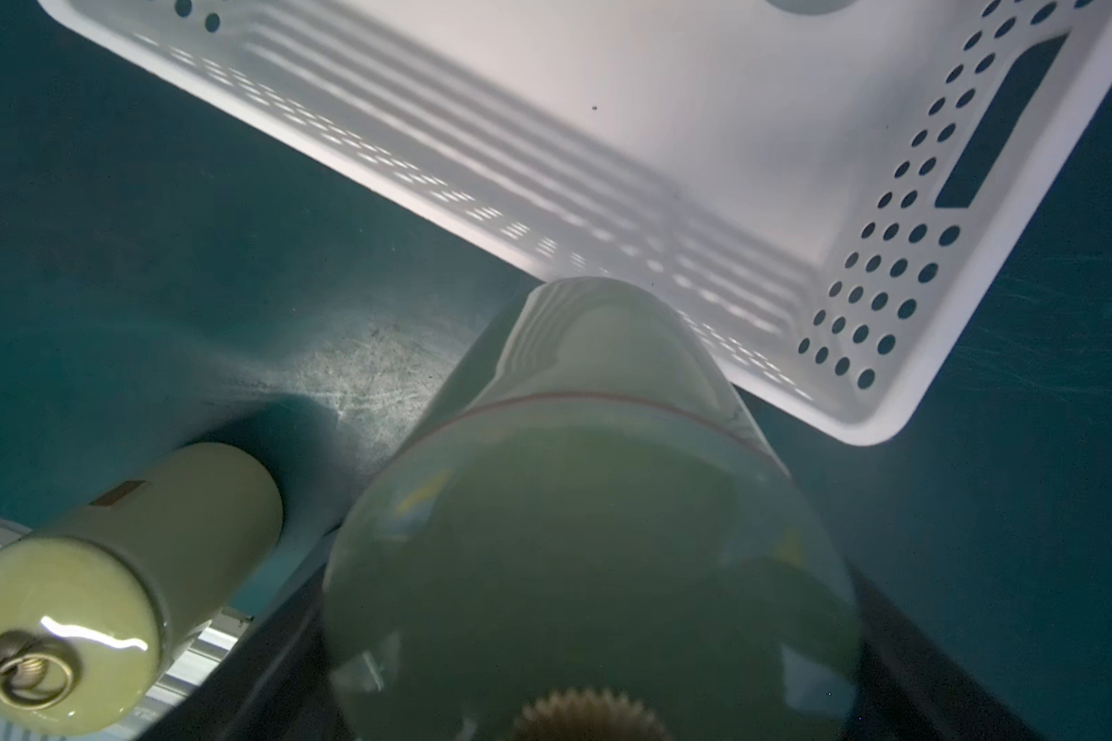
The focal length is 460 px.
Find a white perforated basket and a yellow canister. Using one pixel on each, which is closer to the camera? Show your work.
White perforated basket: at (900, 241), depth: about 20.6 cm
Yellow canister: at (107, 560), depth: about 17.9 cm
Compare the depths: 17.9 < 20.6
Closer to the camera: yellow canister
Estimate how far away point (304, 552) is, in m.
0.271
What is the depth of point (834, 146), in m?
0.239
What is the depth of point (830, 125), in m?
0.237
